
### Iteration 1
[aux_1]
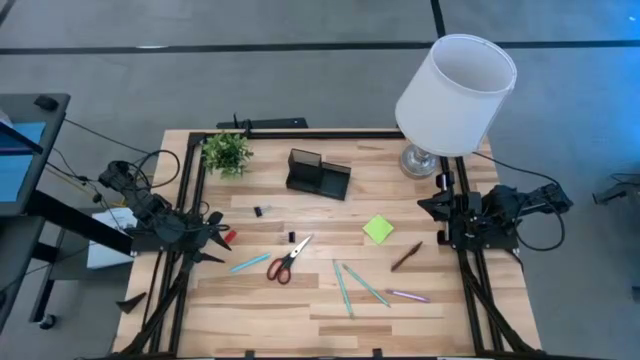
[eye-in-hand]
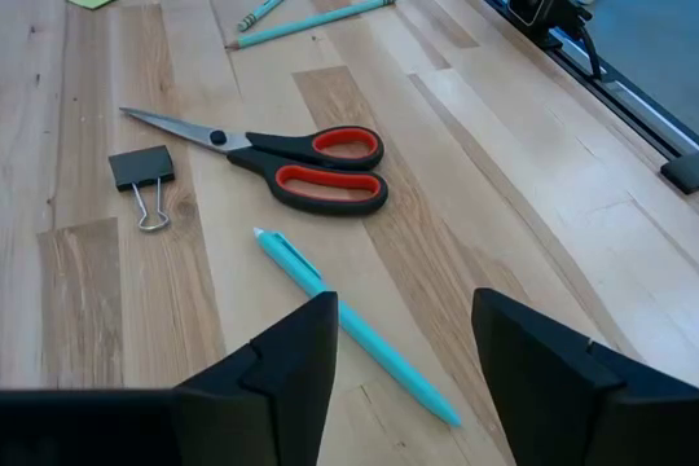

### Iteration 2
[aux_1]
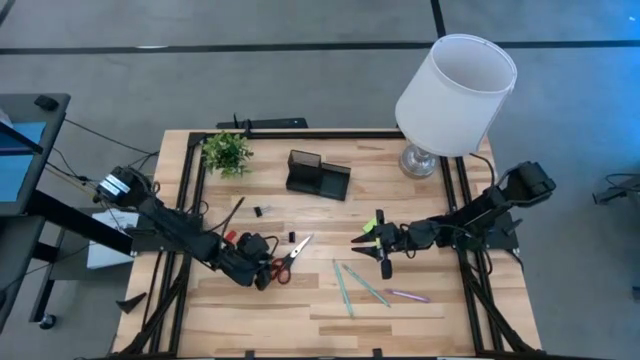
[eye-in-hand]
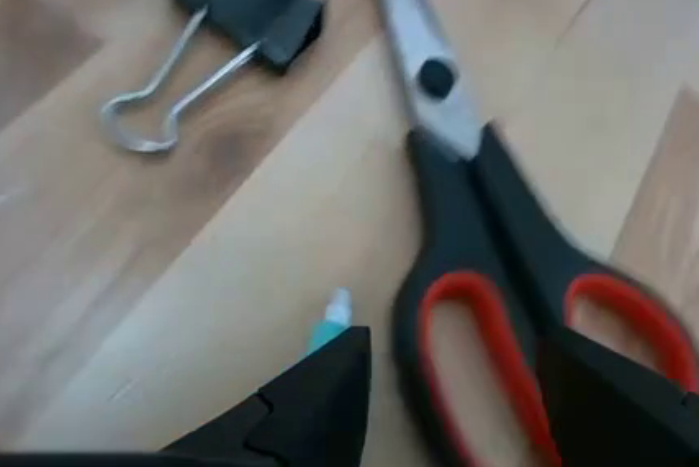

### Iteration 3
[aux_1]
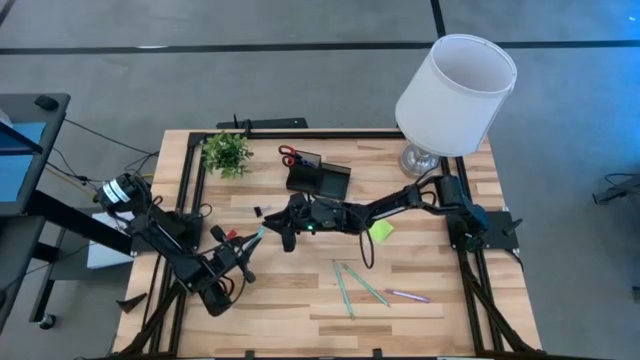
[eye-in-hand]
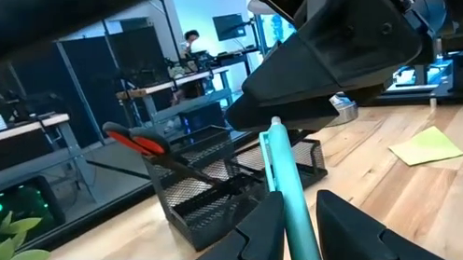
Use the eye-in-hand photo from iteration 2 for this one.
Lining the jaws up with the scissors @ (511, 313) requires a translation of 13 millimeters right and 4 millimeters up.
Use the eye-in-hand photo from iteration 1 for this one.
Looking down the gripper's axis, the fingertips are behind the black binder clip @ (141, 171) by 149 millimeters.
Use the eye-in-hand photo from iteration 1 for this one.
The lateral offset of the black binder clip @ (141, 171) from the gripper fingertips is 147 millimeters left.
